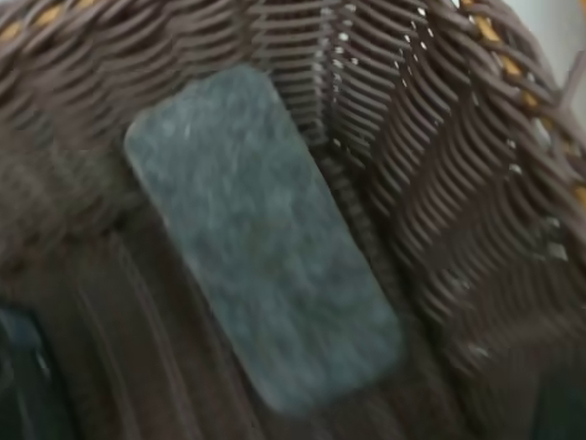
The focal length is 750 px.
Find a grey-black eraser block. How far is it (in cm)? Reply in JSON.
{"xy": [264, 234], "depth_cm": 27.1}
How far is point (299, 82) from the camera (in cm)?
28.2
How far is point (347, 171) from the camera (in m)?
0.306
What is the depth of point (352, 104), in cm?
28.1
